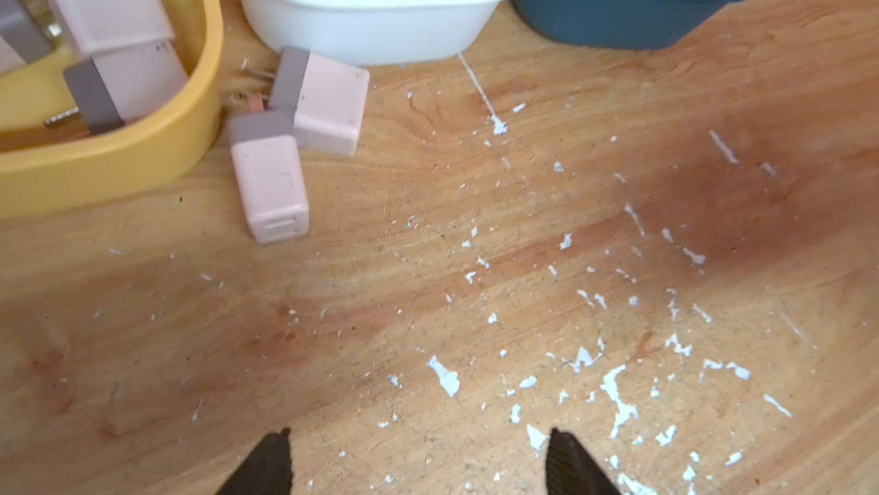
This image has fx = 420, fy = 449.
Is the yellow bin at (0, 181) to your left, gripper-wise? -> yes
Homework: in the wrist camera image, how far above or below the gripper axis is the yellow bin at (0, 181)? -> That's 3.4 centimeters up, gripper frame.
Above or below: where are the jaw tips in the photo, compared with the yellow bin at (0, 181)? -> The jaw tips appear below the yellow bin at (0, 181) in the photo.
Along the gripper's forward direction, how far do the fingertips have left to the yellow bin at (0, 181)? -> Estimated 6.5 centimeters.
